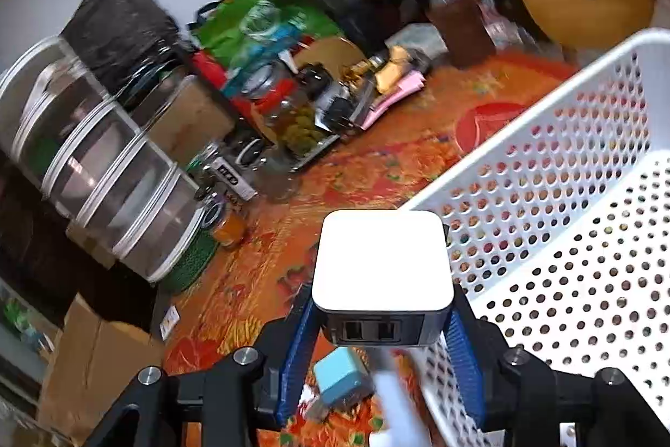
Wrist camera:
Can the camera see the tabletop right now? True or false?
True.
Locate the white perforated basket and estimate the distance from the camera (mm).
663,211, 214 millimetres
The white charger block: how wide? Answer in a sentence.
In reality, the white charger block is 47 millimetres wide.
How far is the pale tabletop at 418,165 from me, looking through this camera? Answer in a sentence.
I don't see the pale tabletop anywhere in the frame.
